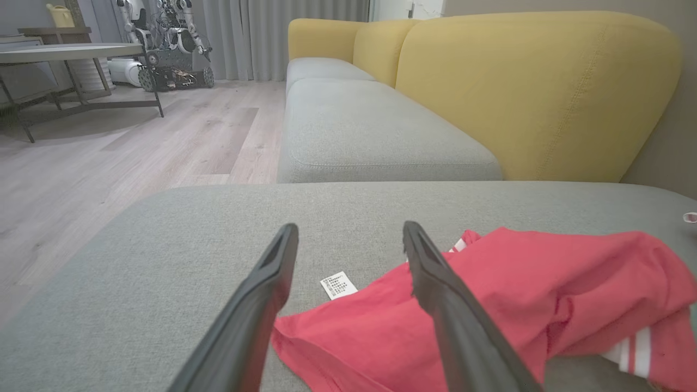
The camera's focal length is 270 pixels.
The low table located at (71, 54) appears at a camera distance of 130.6 cm.
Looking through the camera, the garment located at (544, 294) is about 17.5 cm away.
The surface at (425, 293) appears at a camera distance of 8.1 cm.
